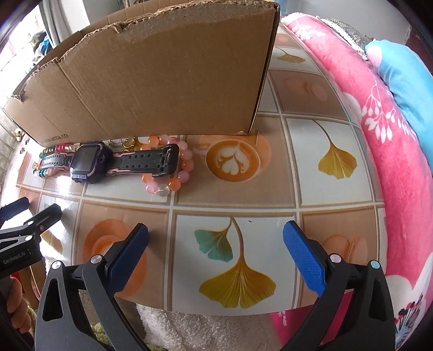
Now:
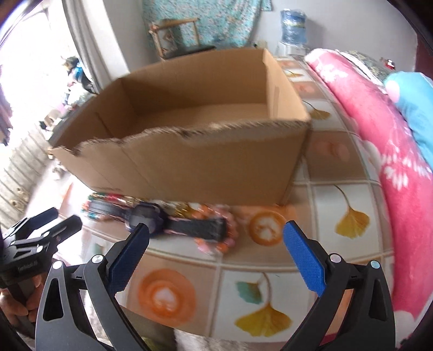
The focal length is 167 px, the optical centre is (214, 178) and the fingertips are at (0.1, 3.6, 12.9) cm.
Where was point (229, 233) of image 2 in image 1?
[182, 165]
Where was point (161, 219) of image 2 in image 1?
[104, 156]
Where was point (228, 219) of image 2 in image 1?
[180, 148]
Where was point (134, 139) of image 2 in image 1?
[70, 51]
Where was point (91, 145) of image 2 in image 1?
[33, 77]
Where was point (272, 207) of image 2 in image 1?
[237, 136]
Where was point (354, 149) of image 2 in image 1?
[331, 91]
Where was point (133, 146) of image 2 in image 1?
[70, 61]
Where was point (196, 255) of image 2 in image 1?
[143, 198]
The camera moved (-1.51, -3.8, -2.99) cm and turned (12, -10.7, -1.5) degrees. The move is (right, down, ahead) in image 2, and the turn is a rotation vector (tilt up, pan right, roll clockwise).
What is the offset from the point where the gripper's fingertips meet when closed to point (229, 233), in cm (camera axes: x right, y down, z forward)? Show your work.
Match in image 1: (182, 165)
Lens distortion: too large to triangulate
Depth by eye ~ 15.6 cm
Right of the camera ~ 1.5 cm
Down from the camera ~ 5.4 cm
Offset = (right, down, depth) - fingertips = (1.5, 5.4, 15.6) - (0.1, 3.6, 12.9) = (1.4, 1.8, 2.7) cm
Between the fingers? no
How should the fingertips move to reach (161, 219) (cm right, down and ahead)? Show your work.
Match in image 1: (104, 156)
Lens distortion: too large to triangulate
Depth by eye ~ 17.3 cm
Right of the camera ~ -5.8 cm
Down from the camera ~ 4.4 cm
Offset = (right, down, depth) - fingertips = (-5.8, 4.4, 17.3) - (0.1, 3.6, 12.9) = (-5.9, 0.8, 4.4) cm
Between the fingers? no
